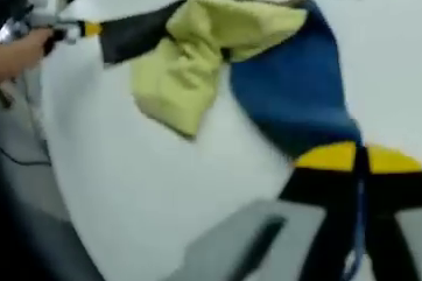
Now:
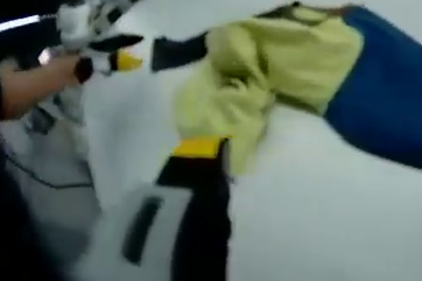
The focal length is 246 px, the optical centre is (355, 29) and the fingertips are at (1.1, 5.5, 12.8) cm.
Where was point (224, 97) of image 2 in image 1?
[179, 68]
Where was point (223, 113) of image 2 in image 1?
[175, 84]
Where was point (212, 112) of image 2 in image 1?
[167, 84]
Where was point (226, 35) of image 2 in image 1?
[186, 7]
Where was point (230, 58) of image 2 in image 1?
[187, 29]
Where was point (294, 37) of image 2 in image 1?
[244, 19]
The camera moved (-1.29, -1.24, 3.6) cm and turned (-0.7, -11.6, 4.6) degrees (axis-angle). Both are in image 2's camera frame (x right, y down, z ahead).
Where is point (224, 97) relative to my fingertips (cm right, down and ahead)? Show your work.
In image 1: (179, 68)
Lens distortion: too large to triangulate
Depth ≈ 22.8 cm
Right of the camera ≈ -14.0 cm
Down from the camera ≈ 7.2 cm
From the fingertips = (right, down, depth) - fingertips = (-14.0, 7.2, 22.8) - (1.1, 5.5, 12.8) = (-15.1, 1.7, 10.0) cm
Between the fingers? no
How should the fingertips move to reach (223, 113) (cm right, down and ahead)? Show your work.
In image 1: (175, 84)
Lens distortion: too large to triangulate
Depth ≈ 22.1 cm
Right of the camera ≈ -13.9 cm
Down from the camera ≈ 8.8 cm
From the fingertips = (right, down, depth) - fingertips = (-13.9, 8.8, 22.1) - (1.1, 5.5, 12.8) = (-15.0, 3.3, 9.3) cm
Between the fingers? no
